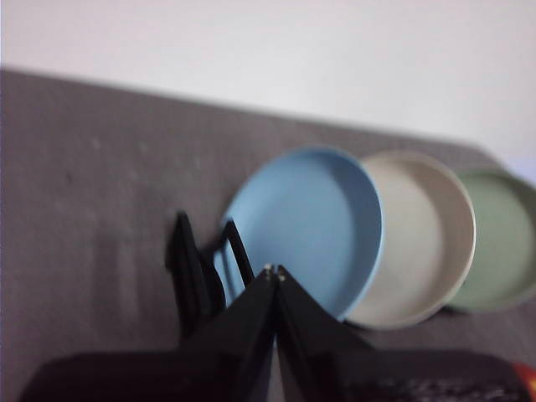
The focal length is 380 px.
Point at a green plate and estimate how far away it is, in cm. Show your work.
Location: (501, 278)
Opposite edges: (491, 310), (503, 172)
Apparent span = √((503 − 491)² + (310 − 172)²) = 139 px
Physical span ≈ 18.2 cm
Depth = focal length × physical span / apparent span = 380 × 18.2 / 139 = 49.8 cm
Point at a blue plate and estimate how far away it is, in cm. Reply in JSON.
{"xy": [306, 213], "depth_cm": 40.0}
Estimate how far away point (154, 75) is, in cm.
69.5
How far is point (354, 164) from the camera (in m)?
0.371
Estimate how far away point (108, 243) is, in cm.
41.3
